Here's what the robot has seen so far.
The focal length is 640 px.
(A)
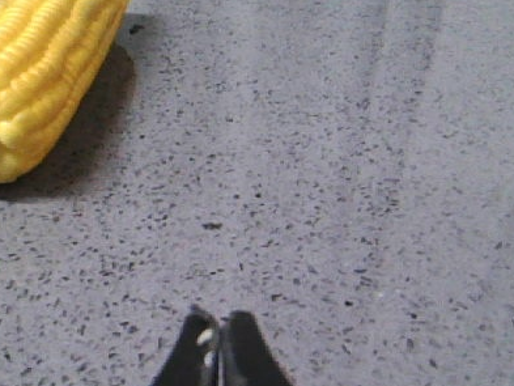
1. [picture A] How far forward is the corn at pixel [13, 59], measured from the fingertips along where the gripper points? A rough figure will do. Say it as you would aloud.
Ten centimetres.
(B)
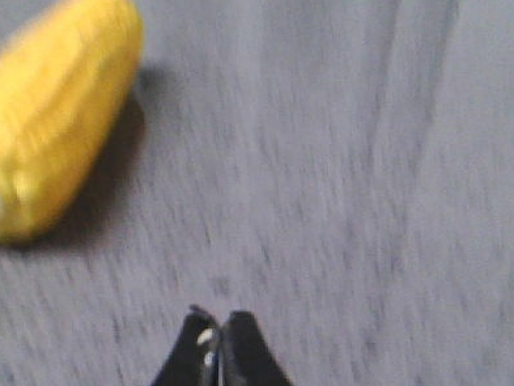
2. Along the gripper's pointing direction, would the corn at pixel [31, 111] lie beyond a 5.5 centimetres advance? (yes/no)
Yes.
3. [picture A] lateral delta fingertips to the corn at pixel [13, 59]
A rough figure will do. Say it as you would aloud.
Six centimetres left.
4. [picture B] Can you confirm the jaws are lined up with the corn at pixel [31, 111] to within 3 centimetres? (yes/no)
No.
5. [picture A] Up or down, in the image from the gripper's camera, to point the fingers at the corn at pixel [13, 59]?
Up.
